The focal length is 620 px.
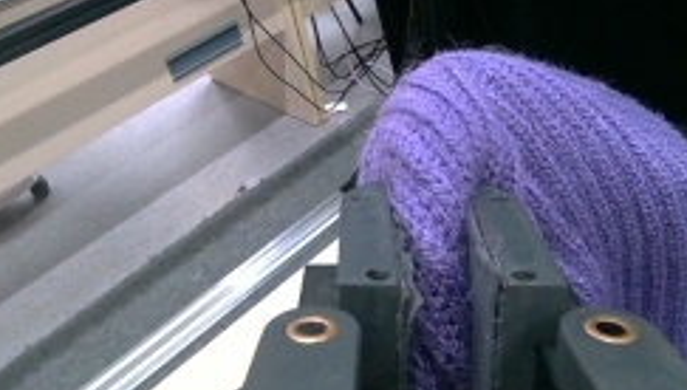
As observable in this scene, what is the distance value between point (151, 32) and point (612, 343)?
1468mm

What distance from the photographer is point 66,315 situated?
56.45 inches

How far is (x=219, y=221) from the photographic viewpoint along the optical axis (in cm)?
158.7

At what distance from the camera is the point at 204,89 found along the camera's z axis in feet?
6.988

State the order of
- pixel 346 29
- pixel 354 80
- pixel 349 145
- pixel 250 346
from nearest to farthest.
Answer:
pixel 250 346, pixel 349 145, pixel 354 80, pixel 346 29

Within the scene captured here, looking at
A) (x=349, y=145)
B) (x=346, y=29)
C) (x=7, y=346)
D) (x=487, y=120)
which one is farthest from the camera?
(x=346, y=29)

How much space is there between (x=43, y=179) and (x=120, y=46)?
651 millimetres

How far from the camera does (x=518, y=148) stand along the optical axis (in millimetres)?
112

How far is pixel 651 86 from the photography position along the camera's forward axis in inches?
56.63

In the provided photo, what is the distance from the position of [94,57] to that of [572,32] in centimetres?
112.8

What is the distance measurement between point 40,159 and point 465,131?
1.400 metres

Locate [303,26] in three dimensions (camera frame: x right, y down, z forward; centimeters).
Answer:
(-10.8, -46.3, 169.6)

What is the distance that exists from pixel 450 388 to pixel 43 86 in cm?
137.4

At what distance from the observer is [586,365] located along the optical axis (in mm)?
63

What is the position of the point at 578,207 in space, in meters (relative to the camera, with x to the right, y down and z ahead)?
(0.044, 0.002, 0.114)

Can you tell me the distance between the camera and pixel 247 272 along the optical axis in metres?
1.432

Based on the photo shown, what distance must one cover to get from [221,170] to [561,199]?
5.512 feet

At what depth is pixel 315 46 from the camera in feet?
5.821

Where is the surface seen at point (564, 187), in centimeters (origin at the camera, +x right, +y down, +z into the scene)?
(4.1, -0.1, 11.3)

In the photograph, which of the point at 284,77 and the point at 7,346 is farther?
the point at 284,77

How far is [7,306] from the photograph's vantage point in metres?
1.491

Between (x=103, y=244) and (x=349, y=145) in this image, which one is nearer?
(x=103, y=244)

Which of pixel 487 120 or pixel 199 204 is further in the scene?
pixel 199 204
